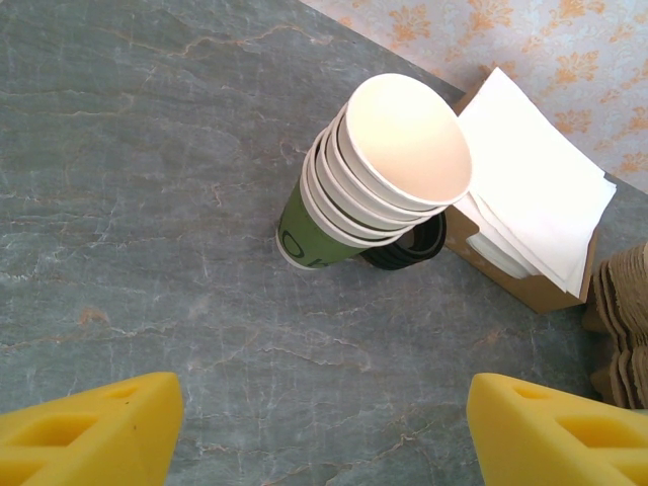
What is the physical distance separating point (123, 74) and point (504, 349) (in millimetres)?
471

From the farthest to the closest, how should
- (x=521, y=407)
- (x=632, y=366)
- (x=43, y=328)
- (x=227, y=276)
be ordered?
(x=632, y=366) → (x=227, y=276) → (x=43, y=328) → (x=521, y=407)

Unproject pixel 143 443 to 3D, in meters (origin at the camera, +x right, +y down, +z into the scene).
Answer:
(-0.034, 0.039, 0.076)

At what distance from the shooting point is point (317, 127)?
431 mm

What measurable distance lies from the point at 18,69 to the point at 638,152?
0.785 metres

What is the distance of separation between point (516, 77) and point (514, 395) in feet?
1.887

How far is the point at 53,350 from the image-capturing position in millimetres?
270

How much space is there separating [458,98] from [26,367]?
566 millimetres

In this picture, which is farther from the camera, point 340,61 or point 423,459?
point 340,61

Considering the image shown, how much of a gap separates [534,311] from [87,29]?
551 mm

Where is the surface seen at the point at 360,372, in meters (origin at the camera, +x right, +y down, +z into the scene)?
(0.037, 0.114, 0.353)

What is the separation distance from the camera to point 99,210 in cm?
31.3

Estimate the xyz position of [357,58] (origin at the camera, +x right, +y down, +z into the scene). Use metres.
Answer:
(0.049, -0.233, 0.497)

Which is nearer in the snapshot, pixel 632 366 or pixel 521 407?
pixel 521 407

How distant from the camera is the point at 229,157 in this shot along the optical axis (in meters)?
0.376

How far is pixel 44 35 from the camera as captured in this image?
13.61 inches

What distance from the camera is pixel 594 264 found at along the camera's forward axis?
53.9cm

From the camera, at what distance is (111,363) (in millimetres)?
281

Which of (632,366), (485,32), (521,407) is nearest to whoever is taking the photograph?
(521,407)

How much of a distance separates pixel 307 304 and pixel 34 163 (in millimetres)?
245

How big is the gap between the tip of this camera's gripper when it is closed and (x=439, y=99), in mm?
215

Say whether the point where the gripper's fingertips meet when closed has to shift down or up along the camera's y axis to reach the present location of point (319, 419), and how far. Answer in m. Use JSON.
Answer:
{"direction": "down", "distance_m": 0.109}

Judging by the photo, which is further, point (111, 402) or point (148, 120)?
point (148, 120)

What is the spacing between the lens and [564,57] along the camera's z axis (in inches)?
19.66

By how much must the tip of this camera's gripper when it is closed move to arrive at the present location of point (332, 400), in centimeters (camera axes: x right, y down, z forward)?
(1.0, 9.7, 24.0)

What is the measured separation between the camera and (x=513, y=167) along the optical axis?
44.3cm

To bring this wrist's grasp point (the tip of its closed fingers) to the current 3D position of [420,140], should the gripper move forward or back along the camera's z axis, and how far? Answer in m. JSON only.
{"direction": "forward", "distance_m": 0.177}
